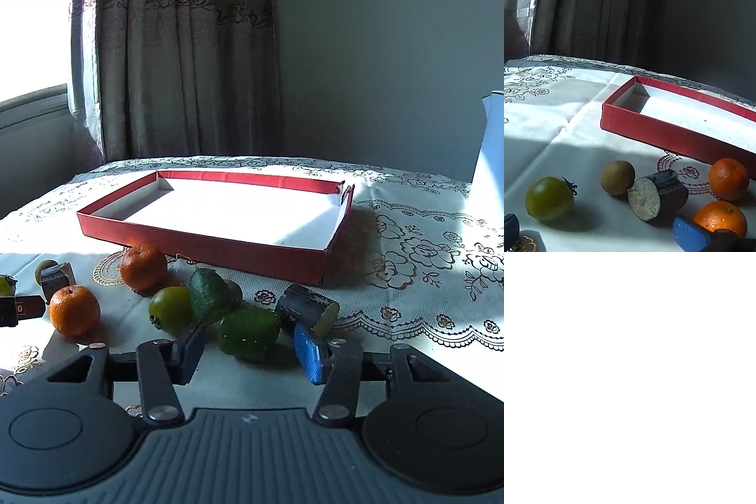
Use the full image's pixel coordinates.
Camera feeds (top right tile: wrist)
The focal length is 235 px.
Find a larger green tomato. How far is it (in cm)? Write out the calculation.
Pixel: (548, 198)
Endpoints: (526, 194), (574, 204)
Apparent span = √((574 − 526)² + (204 − 194)²) = 49 px
Actual span ≈ 3.4 cm
Distance = focal length × actual span / apparent span = 235 × 3.4 / 49 = 16.3 cm
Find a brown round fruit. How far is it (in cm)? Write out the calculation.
Pixel: (617, 177)
Endpoints: (617, 160), (617, 196)
Apparent span = 196 − 160 = 36 px
Actual span ≈ 2.9 cm
Distance = focal length × actual span / apparent span = 235 × 2.9 / 36 = 18.9 cm
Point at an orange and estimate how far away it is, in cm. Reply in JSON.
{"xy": [721, 218], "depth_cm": 14.1}
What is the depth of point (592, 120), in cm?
30.6
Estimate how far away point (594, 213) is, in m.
0.178
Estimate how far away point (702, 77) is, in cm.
117.0
